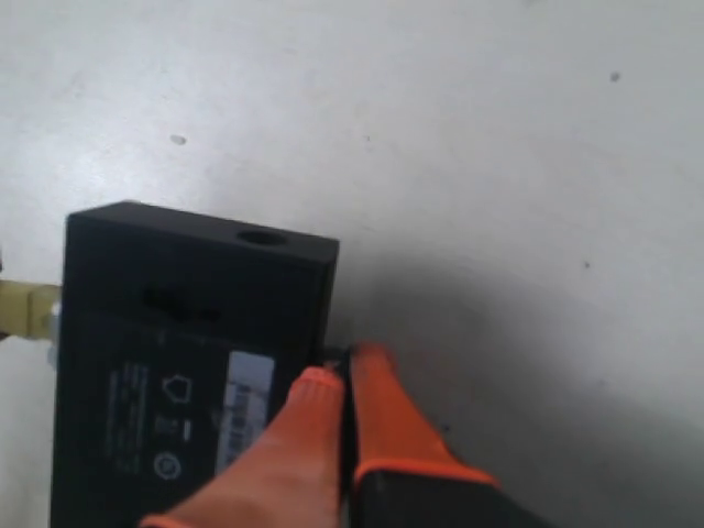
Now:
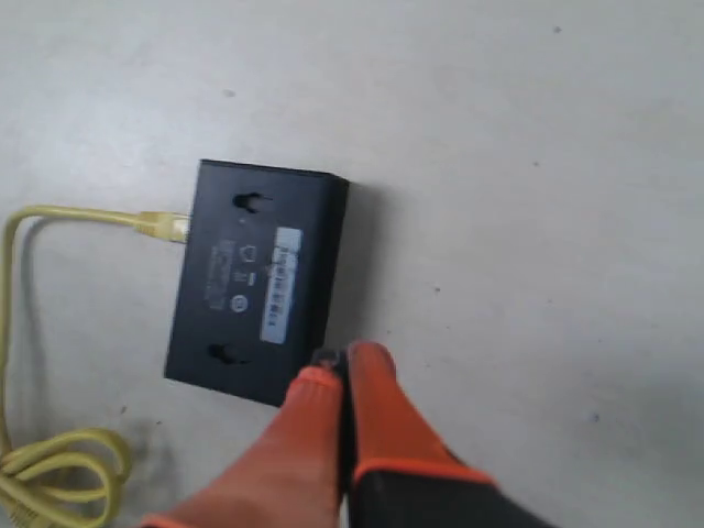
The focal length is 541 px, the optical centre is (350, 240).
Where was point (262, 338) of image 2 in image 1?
hidden
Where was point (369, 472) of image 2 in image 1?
on the gripper
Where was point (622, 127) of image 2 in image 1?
out of view
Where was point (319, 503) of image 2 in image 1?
on the gripper
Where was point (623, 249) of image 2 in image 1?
out of view
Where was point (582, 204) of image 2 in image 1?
[699, 331]
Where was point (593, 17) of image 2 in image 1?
out of view
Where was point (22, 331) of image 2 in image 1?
out of view
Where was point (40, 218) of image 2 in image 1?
out of view
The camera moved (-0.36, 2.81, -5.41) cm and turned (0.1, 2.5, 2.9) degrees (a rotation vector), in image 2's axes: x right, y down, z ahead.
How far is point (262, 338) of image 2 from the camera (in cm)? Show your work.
Same point in image 1: hidden, so can't triangulate
Estimated depth ≈ 18.7 cm
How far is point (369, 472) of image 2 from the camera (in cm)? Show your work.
Same point in image 1: it moves with the camera, so can't triangulate
Estimated depth ≈ 7.1 cm
